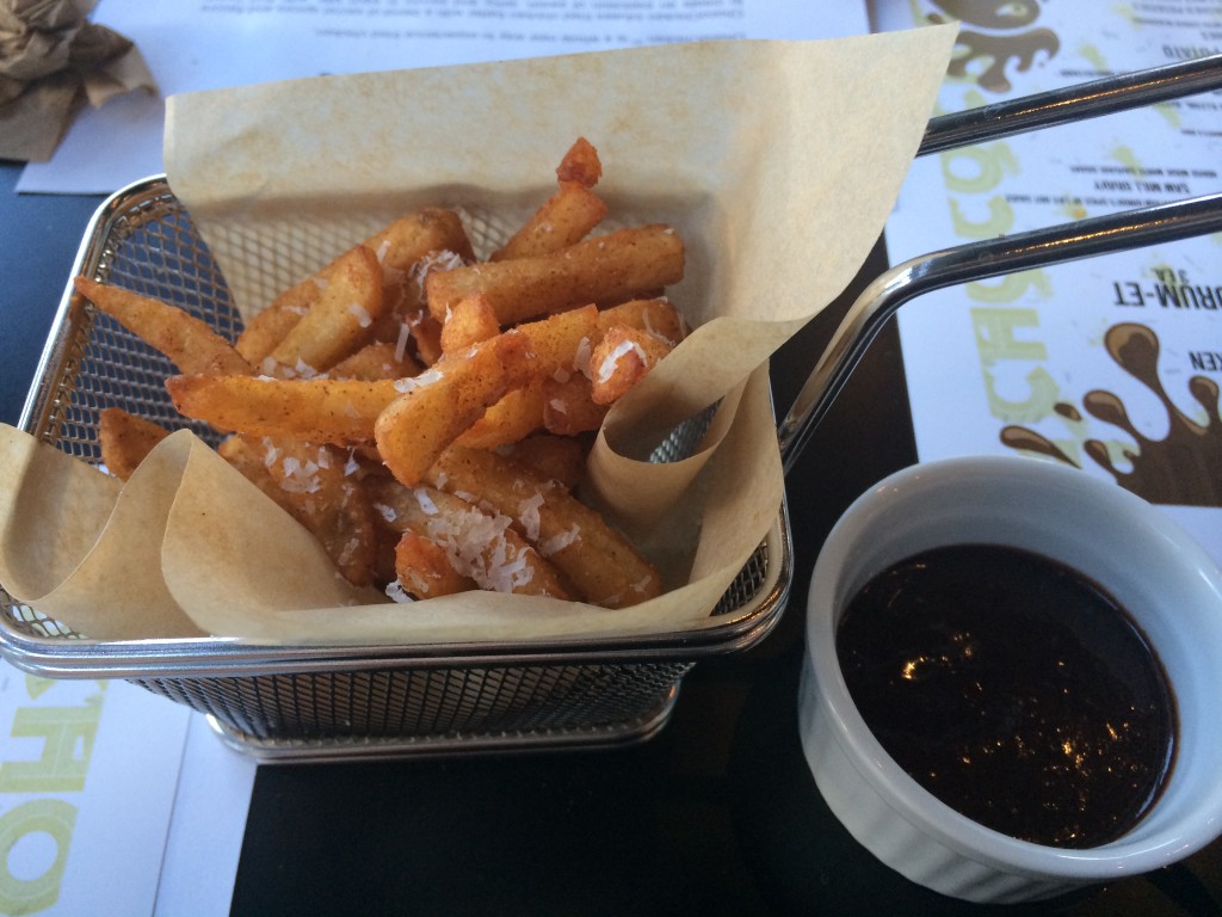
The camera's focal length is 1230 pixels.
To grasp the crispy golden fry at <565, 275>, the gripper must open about 0.011m.
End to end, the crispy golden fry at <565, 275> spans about 0.047m.
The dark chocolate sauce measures 0.058m across.
